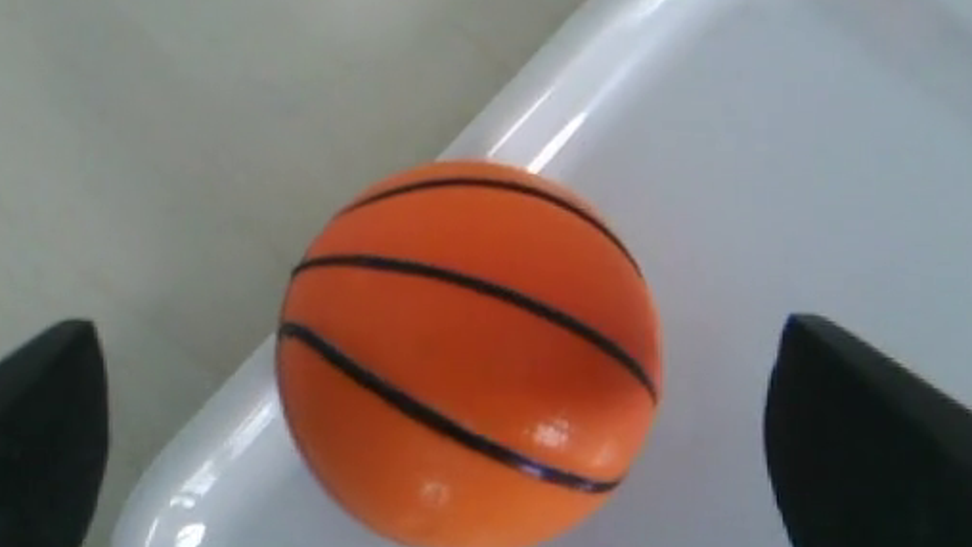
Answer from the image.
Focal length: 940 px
> What does the orange ball measure across?
54 mm
> The orange ball and the white tray: which one is nearer to the camera?
the orange ball
